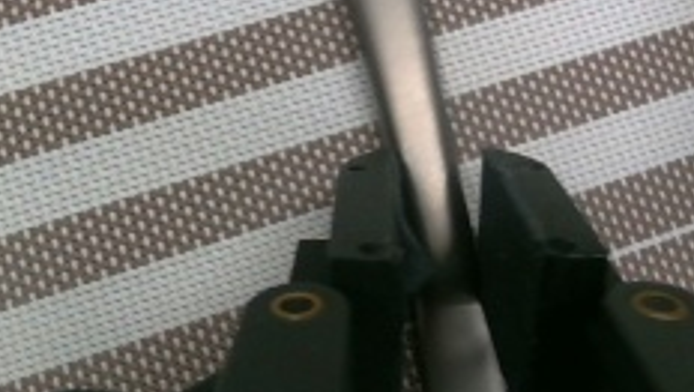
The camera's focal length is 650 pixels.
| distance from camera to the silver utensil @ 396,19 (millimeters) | 109 |
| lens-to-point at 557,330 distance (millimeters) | 75 |
